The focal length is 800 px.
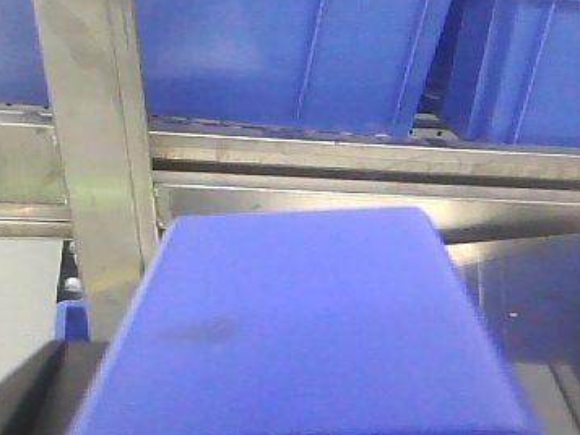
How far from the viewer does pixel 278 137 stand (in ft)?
2.175

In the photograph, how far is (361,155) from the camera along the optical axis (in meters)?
0.677

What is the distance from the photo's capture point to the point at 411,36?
2.387ft

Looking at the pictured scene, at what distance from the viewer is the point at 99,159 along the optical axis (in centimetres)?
57.9

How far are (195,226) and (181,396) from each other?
0.053 metres

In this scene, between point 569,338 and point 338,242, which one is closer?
point 338,242

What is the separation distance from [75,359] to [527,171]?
2.135 ft

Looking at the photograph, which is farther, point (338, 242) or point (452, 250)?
point (452, 250)

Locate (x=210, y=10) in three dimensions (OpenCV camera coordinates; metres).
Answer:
(-0.066, -0.170, 0.663)

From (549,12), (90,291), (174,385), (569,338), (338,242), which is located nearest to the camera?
(174,385)

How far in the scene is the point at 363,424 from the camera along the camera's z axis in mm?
69

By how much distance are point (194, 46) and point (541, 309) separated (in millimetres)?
347

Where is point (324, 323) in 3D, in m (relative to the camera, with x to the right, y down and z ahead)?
(0.004, 0.012, 0.091)

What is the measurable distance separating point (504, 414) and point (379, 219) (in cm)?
5.4

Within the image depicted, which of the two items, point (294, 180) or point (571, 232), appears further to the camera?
point (571, 232)

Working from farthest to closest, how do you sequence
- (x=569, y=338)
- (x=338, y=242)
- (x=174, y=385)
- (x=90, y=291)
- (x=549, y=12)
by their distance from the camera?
(x=549, y=12), (x=90, y=291), (x=569, y=338), (x=338, y=242), (x=174, y=385)

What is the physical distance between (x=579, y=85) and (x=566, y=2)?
79 millimetres

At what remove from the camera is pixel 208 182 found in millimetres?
620

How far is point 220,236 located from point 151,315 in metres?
0.029

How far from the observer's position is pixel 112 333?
64.2 centimetres

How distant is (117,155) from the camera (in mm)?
580

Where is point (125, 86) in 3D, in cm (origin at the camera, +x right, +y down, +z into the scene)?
(-11.5, -9.2, 56.4)

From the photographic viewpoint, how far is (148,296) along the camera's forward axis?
102 millimetres
